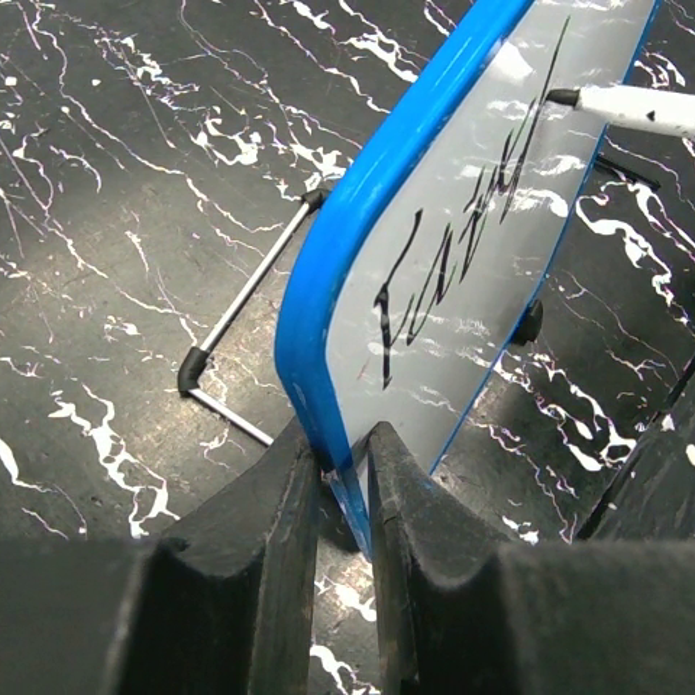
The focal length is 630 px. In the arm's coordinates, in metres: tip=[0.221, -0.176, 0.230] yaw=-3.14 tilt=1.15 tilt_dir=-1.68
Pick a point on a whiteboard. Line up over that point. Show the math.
Whiteboard: pixel (442, 220)
Going straight down, the gripper lands at: (341, 428)
Error right in the image ≈ 0.006 m
Error up in the image ≈ 0.029 m
Image right, in the arm's axes = (cos(yaw), sin(yaw)) = (cos(-3.14), sin(-3.14)) = (-1.000, -0.002)
Image up, in the arm's axes = (-sin(yaw), cos(yaw)) = (0.002, -1.000)
Move = error right * image right + error up * image up = 0.006 * (-1.000, -0.002) + 0.029 * (0.002, -1.000) = (-0.006, -0.029) m
Goal = tip + move = (0.221, -0.176) + (-0.006, -0.029) = (0.215, -0.205) m
Length of the move = sqrt((-0.006)^2 + (-0.029)^2) = 0.030 m
Lined up to begin with (within 0.02 m)? 0.030 >= 0.02, so no
